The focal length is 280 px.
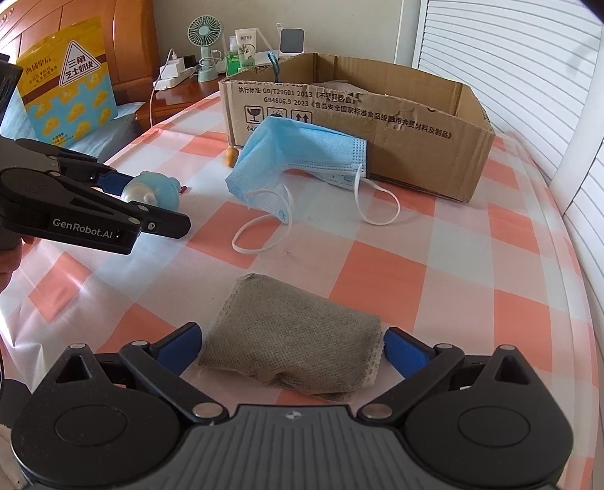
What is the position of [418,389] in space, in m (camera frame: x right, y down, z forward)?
(0.031, 0.037, 0.064)

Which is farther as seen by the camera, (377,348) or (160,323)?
(160,323)

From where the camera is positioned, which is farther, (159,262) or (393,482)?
(159,262)

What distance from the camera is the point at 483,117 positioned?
211mm

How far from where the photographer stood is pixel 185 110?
40.0cm

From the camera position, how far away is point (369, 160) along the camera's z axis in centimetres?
24.4

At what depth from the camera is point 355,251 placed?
19.7 centimetres

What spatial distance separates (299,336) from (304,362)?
0.041 feet

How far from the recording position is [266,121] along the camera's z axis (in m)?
0.22

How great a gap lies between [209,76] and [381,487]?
900 mm

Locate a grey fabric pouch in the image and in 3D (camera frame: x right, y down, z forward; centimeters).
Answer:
[295,336], at (-0.3, 4.2, 12.7)

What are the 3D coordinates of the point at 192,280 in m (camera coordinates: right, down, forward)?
(-0.071, 0.023, 0.177)

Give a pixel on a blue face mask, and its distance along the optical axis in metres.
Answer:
[303, 151], 0.232 metres

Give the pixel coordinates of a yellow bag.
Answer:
(68,82)

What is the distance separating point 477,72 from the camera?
486 mm

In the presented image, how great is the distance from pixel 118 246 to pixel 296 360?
0.11 meters

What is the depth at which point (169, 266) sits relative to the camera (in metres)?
0.18

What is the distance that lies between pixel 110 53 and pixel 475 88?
100.7 centimetres

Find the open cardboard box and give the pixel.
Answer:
[419,139]

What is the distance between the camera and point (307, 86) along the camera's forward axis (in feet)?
0.71

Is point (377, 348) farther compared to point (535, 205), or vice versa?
point (535, 205)
